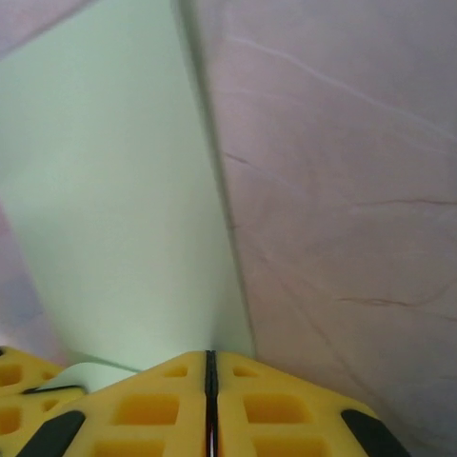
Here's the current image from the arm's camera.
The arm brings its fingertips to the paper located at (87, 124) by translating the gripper 34 mm to the left, 54 mm up and 35 mm forward.
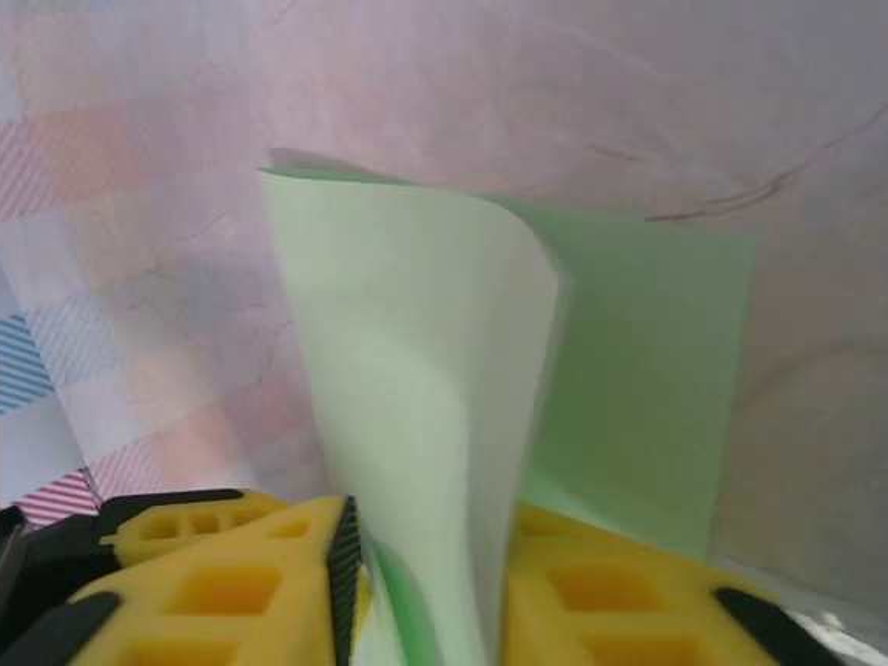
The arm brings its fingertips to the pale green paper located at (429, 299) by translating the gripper 3 mm to the right, 24 mm up and 30 mm forward.
